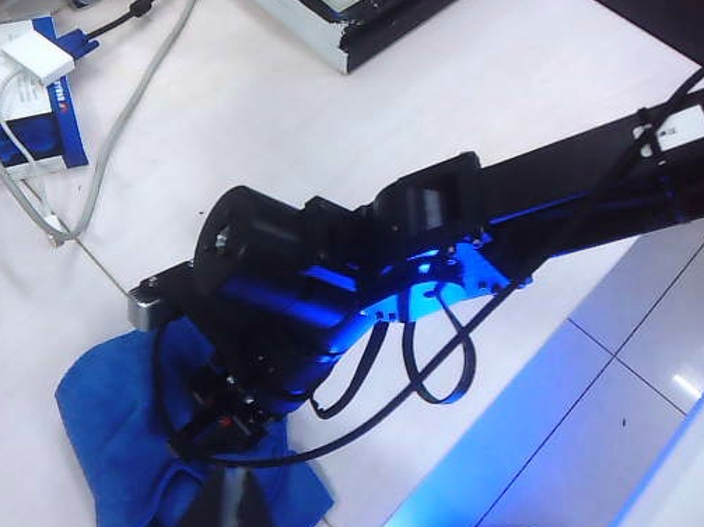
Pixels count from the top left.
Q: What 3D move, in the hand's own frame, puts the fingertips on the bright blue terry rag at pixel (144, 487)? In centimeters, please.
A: 9.3 cm left, 28.3 cm down and 22.2 cm forward.
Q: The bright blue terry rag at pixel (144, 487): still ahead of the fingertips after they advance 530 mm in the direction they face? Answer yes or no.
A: No.
